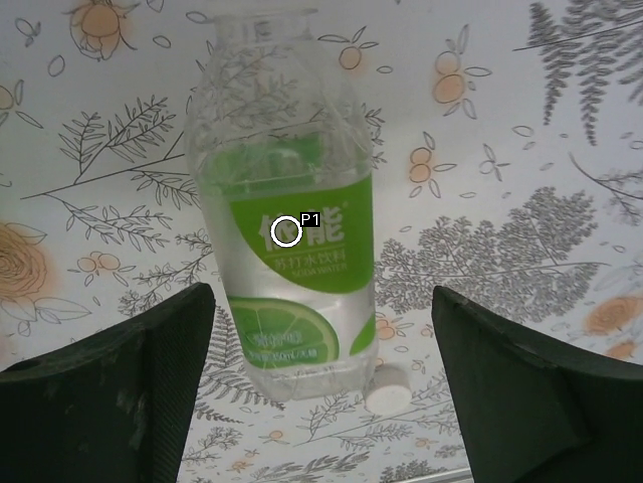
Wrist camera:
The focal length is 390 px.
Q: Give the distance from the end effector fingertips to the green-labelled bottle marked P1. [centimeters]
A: 3.6
